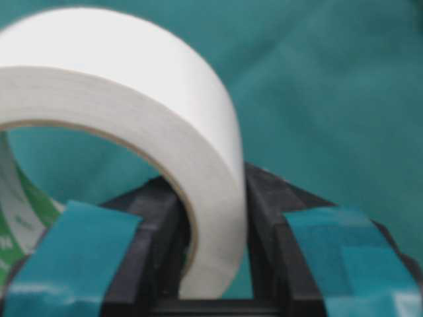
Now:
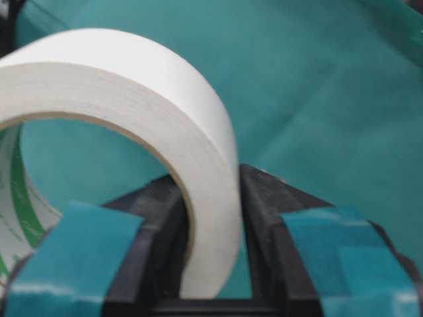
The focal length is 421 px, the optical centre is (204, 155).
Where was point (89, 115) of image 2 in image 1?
moved
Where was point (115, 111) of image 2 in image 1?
moved
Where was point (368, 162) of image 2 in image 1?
[350, 113]
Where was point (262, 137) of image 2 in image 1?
[243, 72]
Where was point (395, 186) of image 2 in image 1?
[373, 141]
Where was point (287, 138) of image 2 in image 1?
[269, 76]
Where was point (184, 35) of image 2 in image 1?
out of view
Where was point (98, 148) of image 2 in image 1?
hidden
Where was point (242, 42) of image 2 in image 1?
out of view
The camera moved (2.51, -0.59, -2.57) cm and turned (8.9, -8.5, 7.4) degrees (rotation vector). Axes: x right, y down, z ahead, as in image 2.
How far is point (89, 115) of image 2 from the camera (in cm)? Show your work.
Same point in image 1: it moved, so can't triangulate
Depth ≈ 10.8 cm
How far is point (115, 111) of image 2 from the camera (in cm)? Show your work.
Same point in image 1: it moved, so can't triangulate
Depth ≈ 10.7 cm
